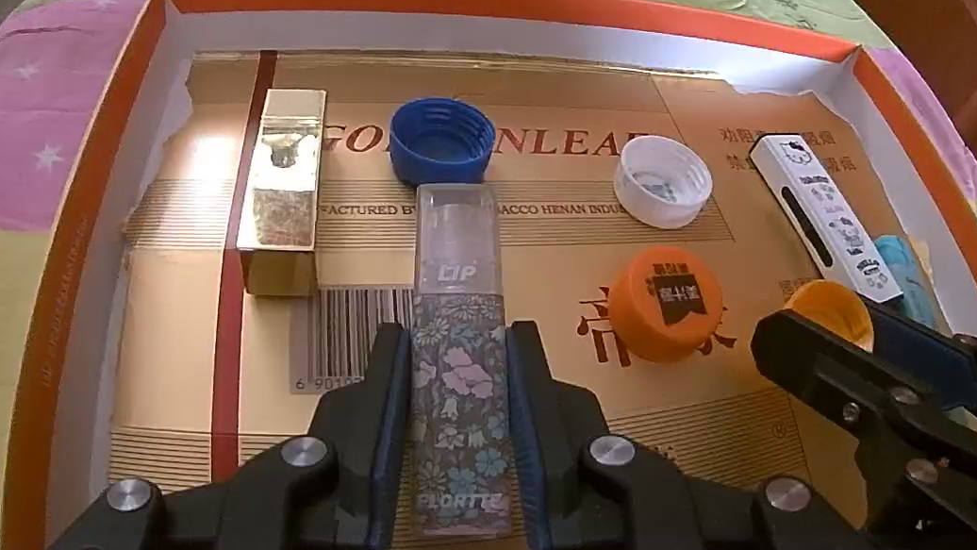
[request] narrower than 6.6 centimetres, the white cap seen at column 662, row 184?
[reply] yes
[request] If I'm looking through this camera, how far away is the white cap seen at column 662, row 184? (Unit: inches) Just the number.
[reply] 6.6
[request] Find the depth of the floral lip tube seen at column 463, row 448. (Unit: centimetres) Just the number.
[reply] 10.4
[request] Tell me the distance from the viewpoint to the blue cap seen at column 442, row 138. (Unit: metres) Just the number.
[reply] 0.170
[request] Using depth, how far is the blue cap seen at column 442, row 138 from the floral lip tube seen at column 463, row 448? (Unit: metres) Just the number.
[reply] 0.093
